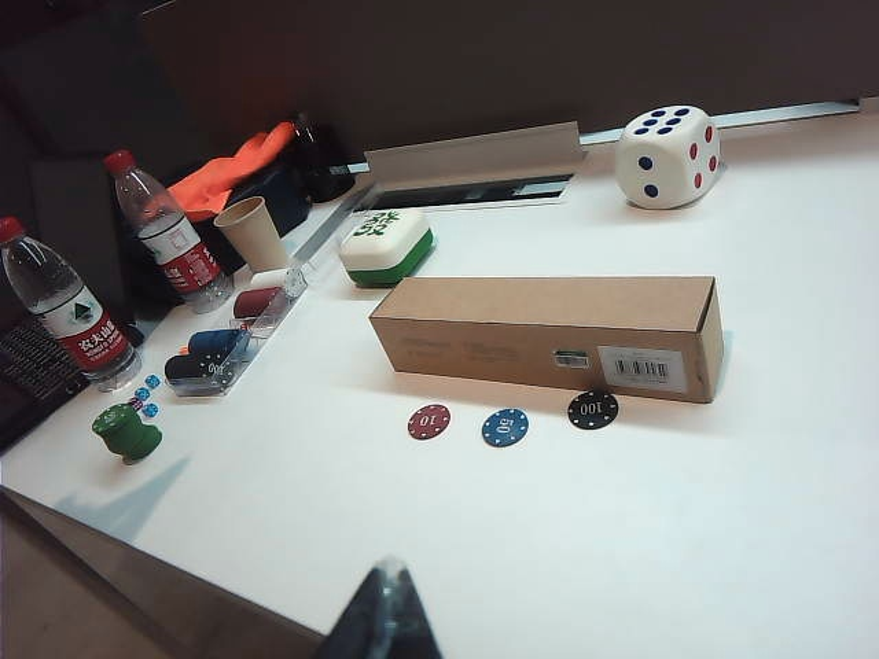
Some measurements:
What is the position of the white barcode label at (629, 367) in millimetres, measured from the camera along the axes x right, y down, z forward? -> (135, 29, 462)
